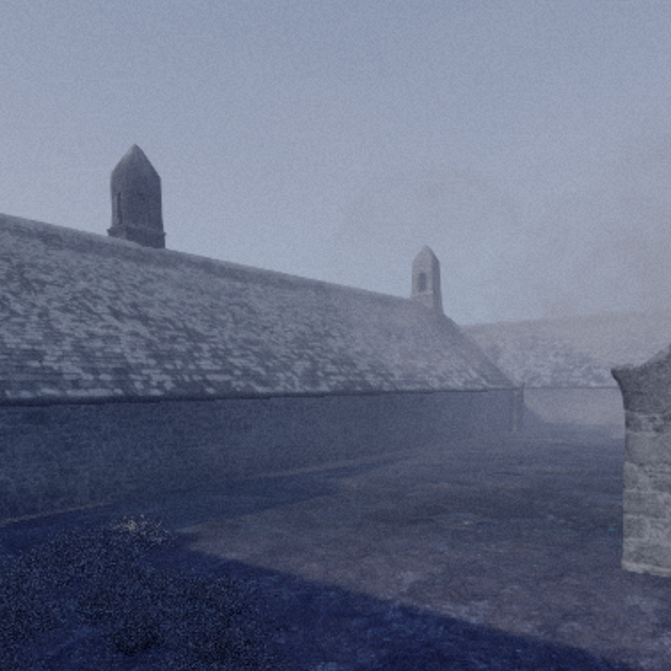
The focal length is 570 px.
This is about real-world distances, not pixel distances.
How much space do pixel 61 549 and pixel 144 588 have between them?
2.79 metres

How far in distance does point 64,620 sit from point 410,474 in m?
13.9

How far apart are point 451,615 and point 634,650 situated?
2170 millimetres

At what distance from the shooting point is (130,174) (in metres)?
24.5

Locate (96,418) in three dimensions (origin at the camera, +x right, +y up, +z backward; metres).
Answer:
(-6.49, -2.33, -15.36)

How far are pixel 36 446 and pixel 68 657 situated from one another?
9200mm

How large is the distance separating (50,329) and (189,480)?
5926 millimetres

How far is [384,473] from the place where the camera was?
19.6 metres

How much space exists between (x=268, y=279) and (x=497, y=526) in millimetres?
20245

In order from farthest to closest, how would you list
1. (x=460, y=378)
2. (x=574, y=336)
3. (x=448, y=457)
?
(x=574, y=336)
(x=460, y=378)
(x=448, y=457)

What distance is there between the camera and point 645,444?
8.75m

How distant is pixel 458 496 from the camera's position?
1519 cm

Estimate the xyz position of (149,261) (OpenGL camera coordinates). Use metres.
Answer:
(-7.60, 2.82, -24.16)

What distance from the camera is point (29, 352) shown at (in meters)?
15.3

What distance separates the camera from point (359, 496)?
1543 cm

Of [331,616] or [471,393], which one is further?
[471,393]

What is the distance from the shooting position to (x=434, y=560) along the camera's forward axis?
9456 mm

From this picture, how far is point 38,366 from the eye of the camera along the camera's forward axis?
49.4ft

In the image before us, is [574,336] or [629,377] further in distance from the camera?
[574,336]

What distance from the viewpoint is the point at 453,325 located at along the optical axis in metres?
41.0

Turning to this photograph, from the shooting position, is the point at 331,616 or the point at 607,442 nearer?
the point at 331,616

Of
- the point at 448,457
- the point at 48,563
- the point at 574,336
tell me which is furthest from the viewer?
the point at 574,336

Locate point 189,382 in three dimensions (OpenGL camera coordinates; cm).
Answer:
(-465, -160, -1810)
